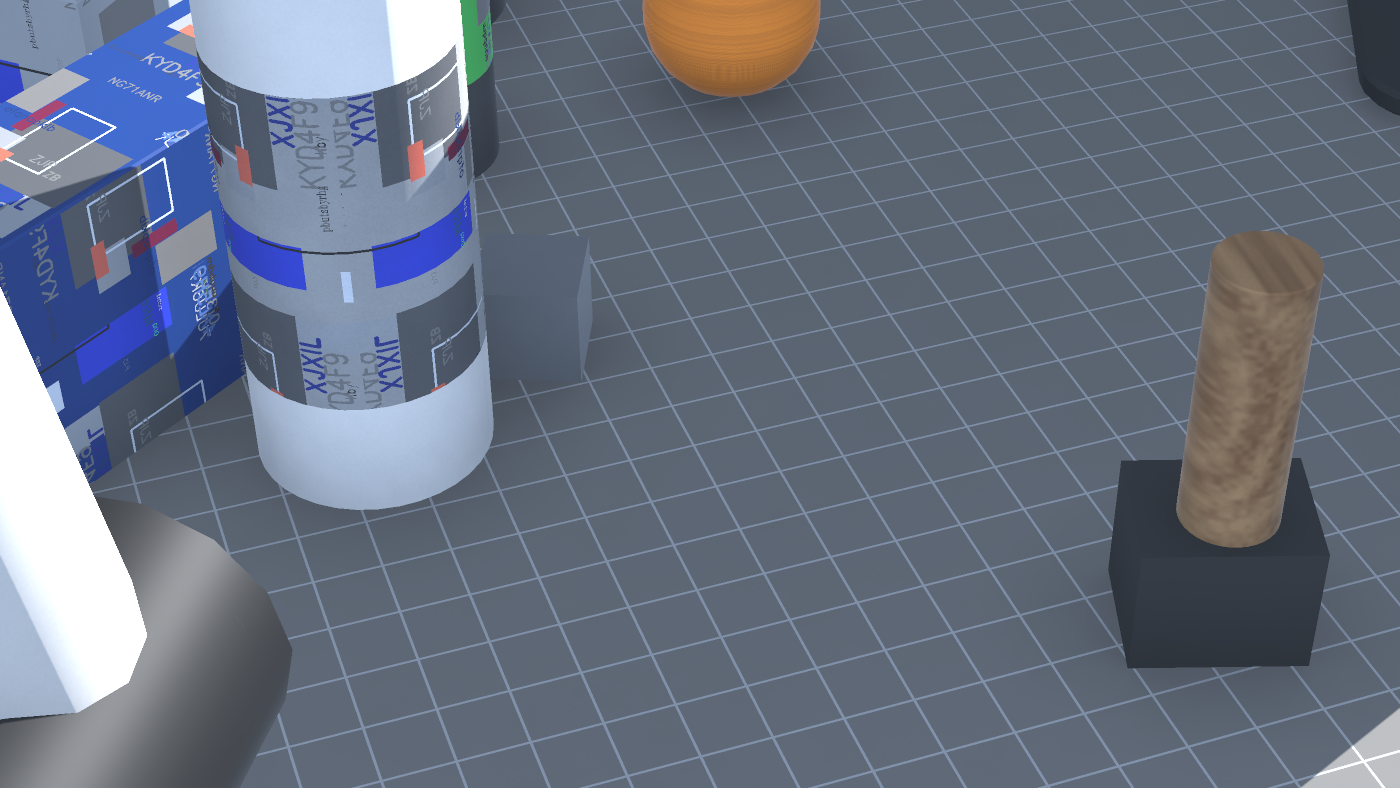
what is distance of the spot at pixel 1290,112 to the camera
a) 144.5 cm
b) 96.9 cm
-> b
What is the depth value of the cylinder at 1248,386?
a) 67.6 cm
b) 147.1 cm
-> a
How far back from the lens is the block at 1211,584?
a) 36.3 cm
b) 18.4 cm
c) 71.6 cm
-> c
